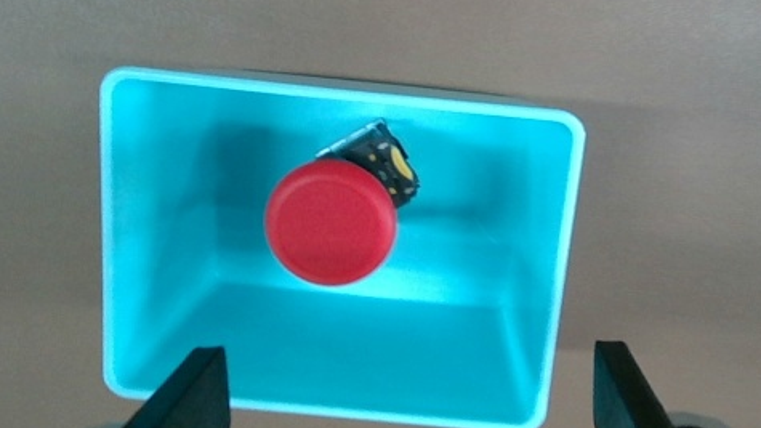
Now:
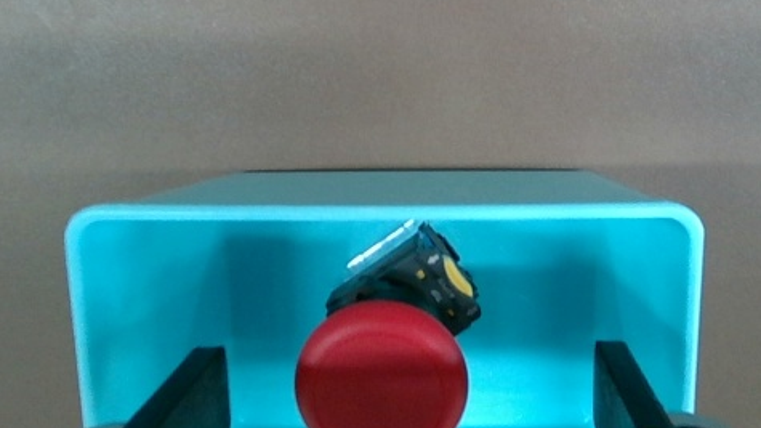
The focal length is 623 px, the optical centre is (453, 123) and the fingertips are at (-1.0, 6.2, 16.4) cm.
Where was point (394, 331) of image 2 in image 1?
[343, 182]
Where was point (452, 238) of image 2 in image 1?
[403, 140]
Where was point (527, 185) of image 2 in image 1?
[465, 98]
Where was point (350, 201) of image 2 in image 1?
[325, 86]
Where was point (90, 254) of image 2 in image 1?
[117, 108]
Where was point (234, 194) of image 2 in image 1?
[233, 75]
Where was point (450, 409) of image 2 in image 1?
[381, 246]
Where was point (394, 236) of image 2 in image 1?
[356, 134]
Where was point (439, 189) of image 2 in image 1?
[396, 88]
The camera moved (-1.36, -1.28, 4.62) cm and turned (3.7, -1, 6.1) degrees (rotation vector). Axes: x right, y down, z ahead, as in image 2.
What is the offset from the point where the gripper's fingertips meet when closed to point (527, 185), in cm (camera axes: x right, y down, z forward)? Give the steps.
Same point in image 1: (465, 98)
Lens distortion: small
With the camera's turn undone = (465, 98) rotated by (-3.7, 1, -6.1) degrees = (475, 136)
Shift in x = 475 - 527 = -52 px
Pixels from centre = 475 - 453 = 22 px
Depth = (focal length · move right - pixels from centre · move ahead) / shift = (623 · (-1.36) - 22 · 4.62) / (-52) = (-847.28 - 101.64) / (-52) = -948.92 / (-52) = 18.2 cm
Right of the camera = (x - centre x) · depth / focal length = (527 - 453) · 18.2 / 623 = 2.2 cm
Down from the camera = (y - centre y) · depth / focal length = (185 - 123) · 18.2 / 623 = 1.8 cm
Offset = (right, down, depth) - fingertips = (2.2, 1.8, 18.2) - (-1.0, 6.2, 16.4) = (3.2, -4.4, 1.8) cm
Would the fingertips close on that exact spot? no
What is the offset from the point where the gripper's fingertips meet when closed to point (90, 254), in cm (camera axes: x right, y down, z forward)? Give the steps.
Same point in image 1: (117, 108)
Lens distortion: small
With the camera's turn undone = (117, 108) rotated by (-3.7, 1, -6.1) degrees = (133, 183)
Shift in y = 183 - 254 = -71 px
Pixels from centre = 183 - 123 = 60 px
Depth = (focal length · move down - pixels from centre · move ahead) / shift = (623 · (-1.28) - 60 · 4.62) / (-71) = (-797.44 - 277.2) / (-71) = -1074.64 / (-71) = 15.1 cm
Right of the camera = (x - centre x) · depth / focal length = (90 - 453) · 15.1 / 623 = -8.8 cm
Down from the camera = (y - centre y) · depth / focal length = (254 - 123) · 15.1 / 623 = 3.2 cm
Offset = (right, down, depth) - fingertips = (-8.8, 3.2, 15.1) - (-1.0, 6.2, 16.4) = (-7.8, -3.0, -1.3) cm
Would the fingertips close on that exact spot? no
